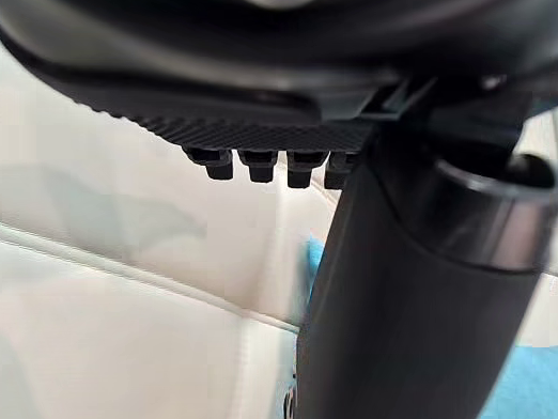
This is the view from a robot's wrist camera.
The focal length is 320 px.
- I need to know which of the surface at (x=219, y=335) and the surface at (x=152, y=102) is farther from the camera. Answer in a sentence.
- The farther one is the surface at (x=219, y=335).
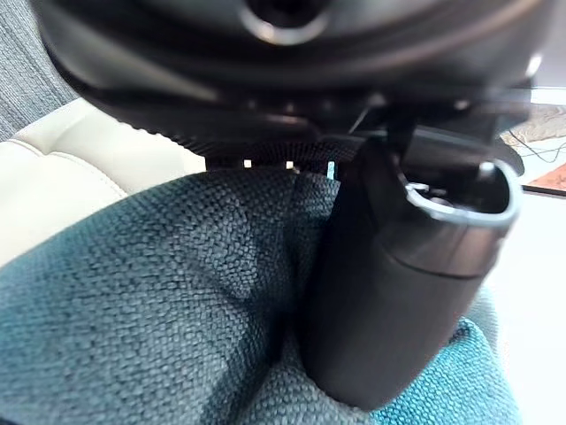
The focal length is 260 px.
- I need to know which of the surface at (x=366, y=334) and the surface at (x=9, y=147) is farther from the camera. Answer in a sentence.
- The farther one is the surface at (x=9, y=147).
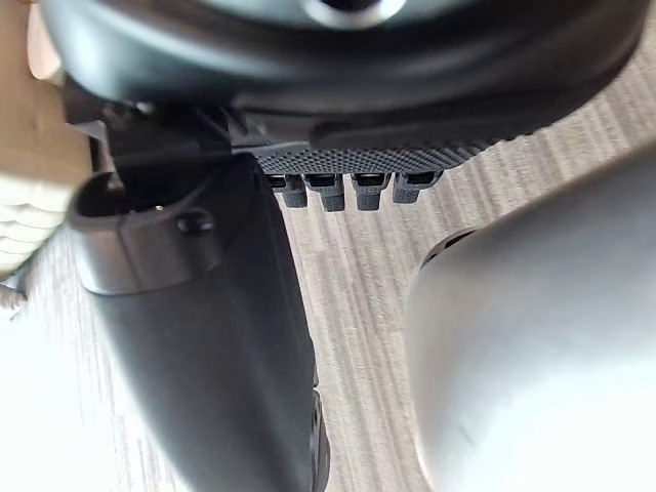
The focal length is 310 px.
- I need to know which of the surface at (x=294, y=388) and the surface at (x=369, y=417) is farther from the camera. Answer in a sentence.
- The farther one is the surface at (x=369, y=417).
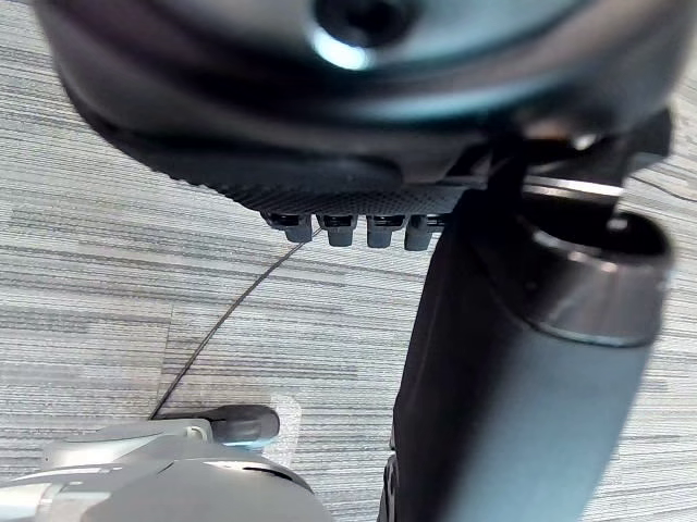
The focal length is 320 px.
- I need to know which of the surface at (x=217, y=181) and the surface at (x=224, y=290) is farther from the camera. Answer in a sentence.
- The farther one is the surface at (x=224, y=290).
